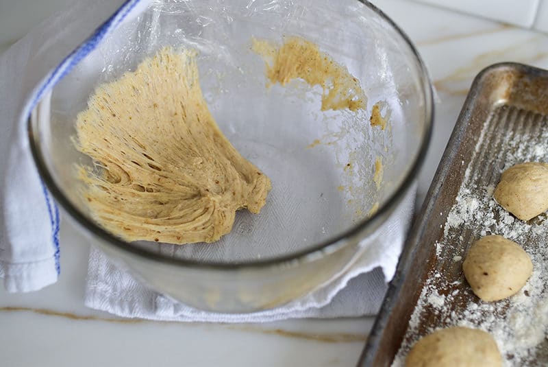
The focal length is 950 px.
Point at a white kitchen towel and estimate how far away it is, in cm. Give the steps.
Position in the image: (316, 303)
Edges: (88, 306), (395, 267)
Size in pixels = sqrt((395 - 88)^2 + (306 - 267)^2) = 309 px
True size ≈ 23.2 cm
Depth = focal length * true size / size in pixels = 950 * 23.2 / 309 = 71.3 cm
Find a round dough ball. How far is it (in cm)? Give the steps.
Position in the image: (496, 267)
Edges: (462, 267), (532, 268)
Size in pixels = sqrt((532 - 462)^2 + (268 - 267)^2) = 70 px
True size ≈ 5.2 cm
Depth = focal length * true size / size in pixels = 950 * 5.2 / 70 = 70.6 cm
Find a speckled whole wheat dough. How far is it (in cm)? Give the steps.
Position in the image: (162, 158)
Edges: (116, 81), (214, 240)
Size in pixels = sqrt((214 - 116)^2 + (240 - 81)^2) = 187 px
True size ≈ 15.3 cm
Depth = focal length * true size / size in pixels = 950 * 15.3 / 187 = 77.7 cm
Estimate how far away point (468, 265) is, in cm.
71.1
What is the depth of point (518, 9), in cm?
92.3
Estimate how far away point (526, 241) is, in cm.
74.3
